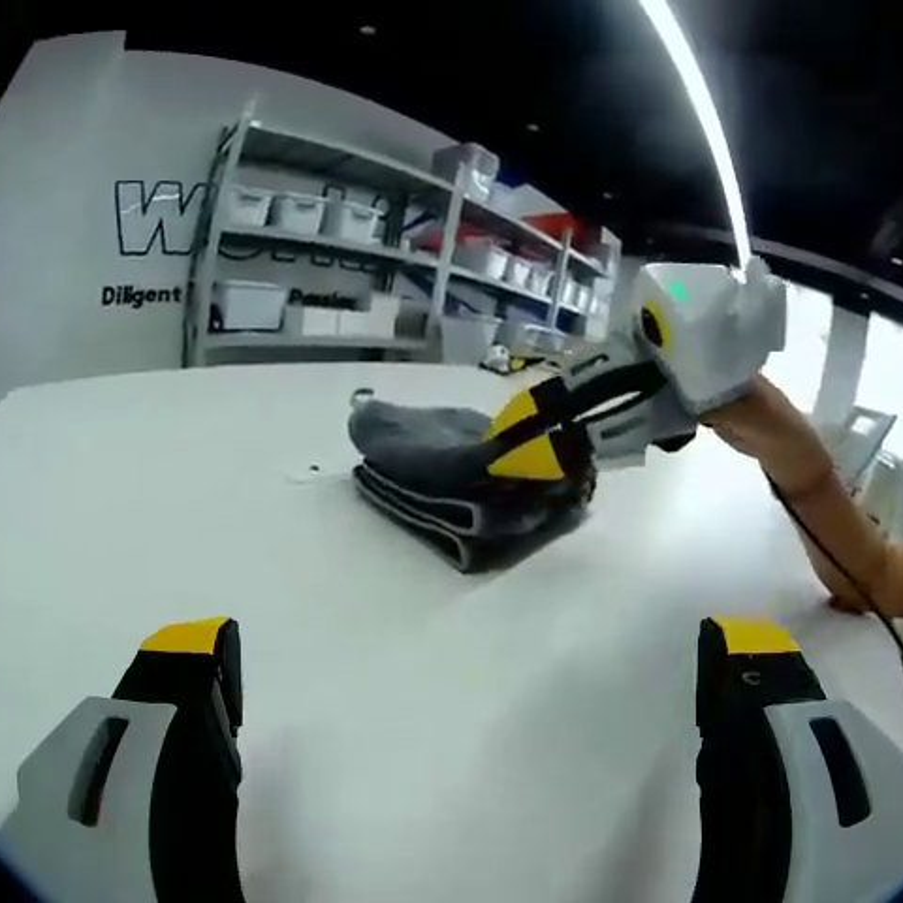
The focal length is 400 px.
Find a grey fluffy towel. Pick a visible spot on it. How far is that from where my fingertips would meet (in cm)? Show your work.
Where the fingertips would meet: at (458, 606), depth ≈ 12.4 cm
Grey fluffy towel: at (427, 456), depth ≈ 28.3 cm
Forward = object depth − fingertip depth = 28.3 − 12.4 = 15.9 cm
Right of the fingertips ≈ -2.5 cm
Down from the fingertips ≈ -4.7 cm
Distance = √(forward² + right² + down²) = √(15.9² + (-2.5)² + (-4.7)²) = 16.8 cm
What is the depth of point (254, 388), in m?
0.63
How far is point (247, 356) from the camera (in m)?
2.21
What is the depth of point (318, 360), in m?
2.65
